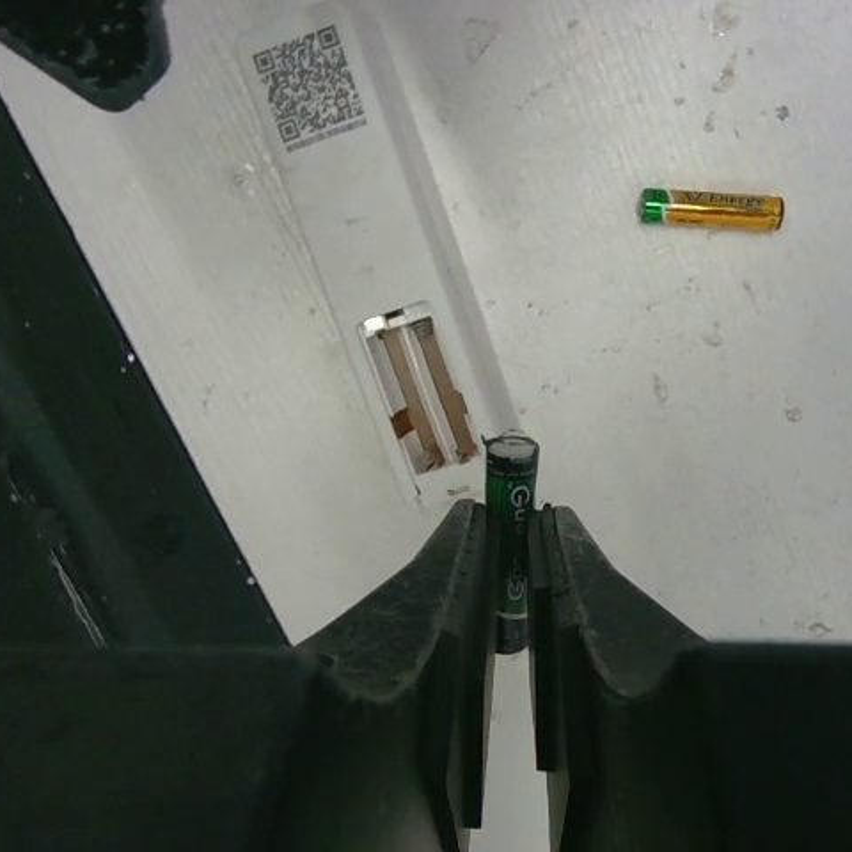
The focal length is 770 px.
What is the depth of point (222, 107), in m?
0.241
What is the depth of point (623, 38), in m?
0.232
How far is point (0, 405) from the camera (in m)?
0.263
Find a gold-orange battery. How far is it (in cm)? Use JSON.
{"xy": [671, 205], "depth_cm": 23.2}
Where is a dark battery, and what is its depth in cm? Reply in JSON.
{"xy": [508, 448], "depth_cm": 14.2}
